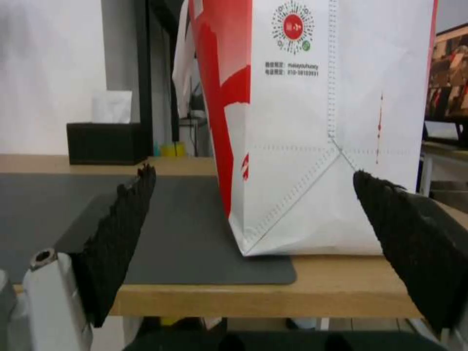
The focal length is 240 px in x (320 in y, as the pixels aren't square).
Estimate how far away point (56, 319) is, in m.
0.06
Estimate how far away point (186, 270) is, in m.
0.27
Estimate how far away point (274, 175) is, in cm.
26.2
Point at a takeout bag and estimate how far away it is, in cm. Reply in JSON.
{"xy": [312, 127], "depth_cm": 25.5}
